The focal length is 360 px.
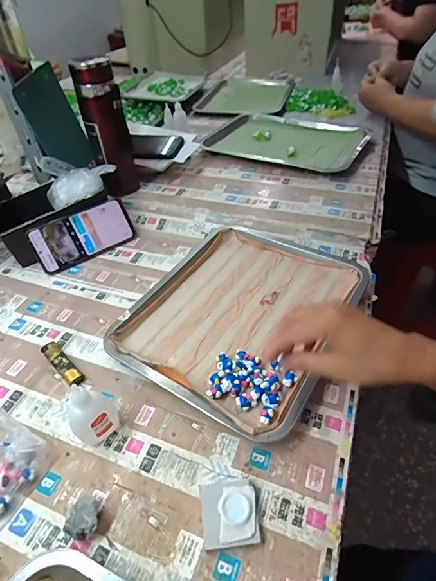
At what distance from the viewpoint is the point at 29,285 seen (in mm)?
567

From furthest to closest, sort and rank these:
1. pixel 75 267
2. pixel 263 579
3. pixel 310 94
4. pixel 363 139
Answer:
pixel 310 94 > pixel 363 139 > pixel 75 267 > pixel 263 579

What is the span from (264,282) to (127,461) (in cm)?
30.2

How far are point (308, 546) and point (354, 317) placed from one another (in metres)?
0.201

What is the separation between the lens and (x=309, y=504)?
33.0cm

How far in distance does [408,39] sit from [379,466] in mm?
1268

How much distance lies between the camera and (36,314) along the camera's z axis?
524 millimetres

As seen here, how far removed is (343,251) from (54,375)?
45.0 centimetres

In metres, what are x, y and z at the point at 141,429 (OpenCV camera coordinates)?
(-0.083, 0.152, 0.392)

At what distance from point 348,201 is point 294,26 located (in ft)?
2.318

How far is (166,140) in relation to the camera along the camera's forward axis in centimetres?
75.6

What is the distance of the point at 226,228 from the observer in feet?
1.993

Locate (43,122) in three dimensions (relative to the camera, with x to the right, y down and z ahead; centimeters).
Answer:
(-29.5, -28.4, 60.6)

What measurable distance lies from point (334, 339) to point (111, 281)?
0.372m

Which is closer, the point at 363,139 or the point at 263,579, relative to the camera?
the point at 263,579

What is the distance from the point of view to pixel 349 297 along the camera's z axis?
50.4cm

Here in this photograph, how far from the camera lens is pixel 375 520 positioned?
88.9 cm

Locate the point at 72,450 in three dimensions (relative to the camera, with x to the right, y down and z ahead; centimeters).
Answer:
(-15.4, 16.9, 38.1)

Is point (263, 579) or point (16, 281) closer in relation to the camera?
point (263, 579)

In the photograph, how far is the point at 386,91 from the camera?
756mm

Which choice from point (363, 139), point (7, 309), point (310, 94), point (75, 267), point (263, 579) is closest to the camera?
point (263, 579)

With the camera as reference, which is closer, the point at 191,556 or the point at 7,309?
the point at 191,556

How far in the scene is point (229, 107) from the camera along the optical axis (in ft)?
3.443
